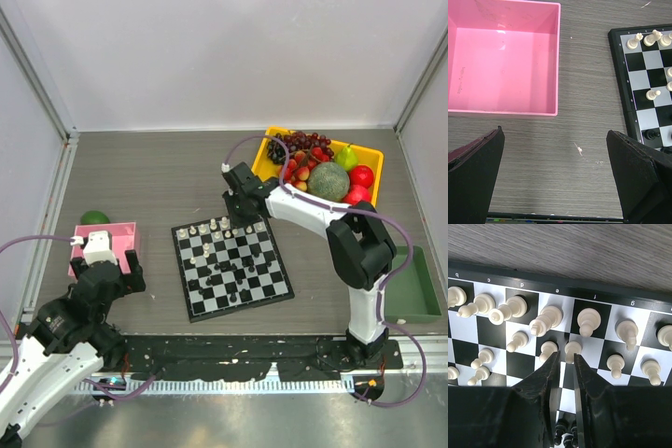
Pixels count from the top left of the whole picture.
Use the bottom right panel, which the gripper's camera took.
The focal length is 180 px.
Q1. tcp to the board near column 615, row 298 along the approach axis, how far
A1. Estimated 0.037 m.

Q2. I'm aiming for the board near column 615, row 298: left or right from here?
A2. The answer is right.

